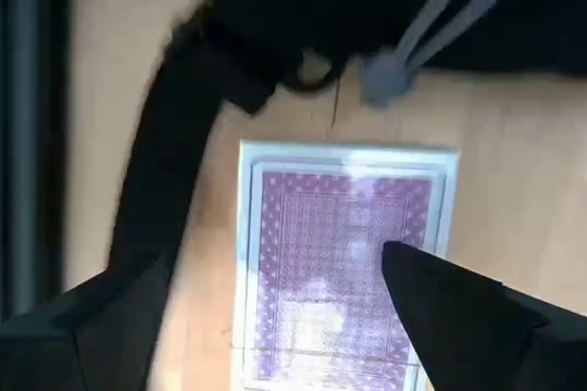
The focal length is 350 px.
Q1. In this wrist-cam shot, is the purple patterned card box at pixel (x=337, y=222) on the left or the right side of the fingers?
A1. right

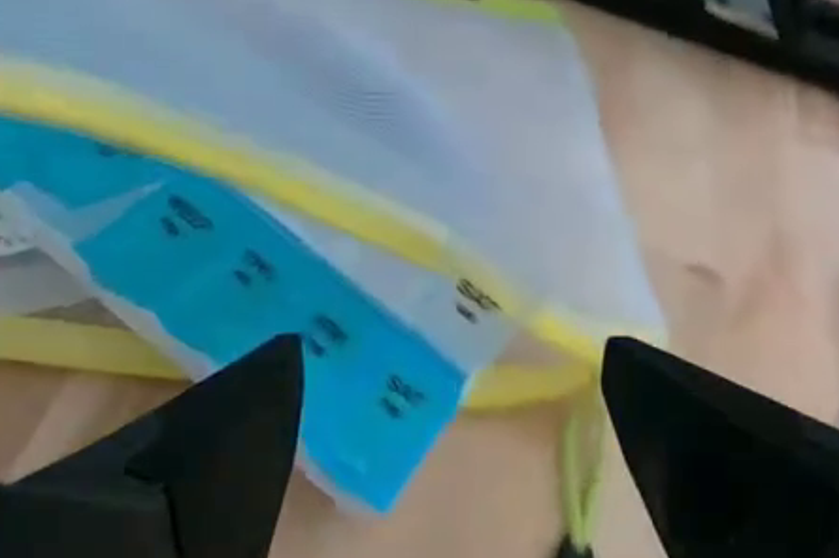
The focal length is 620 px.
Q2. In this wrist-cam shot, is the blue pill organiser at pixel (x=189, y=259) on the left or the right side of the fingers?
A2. left

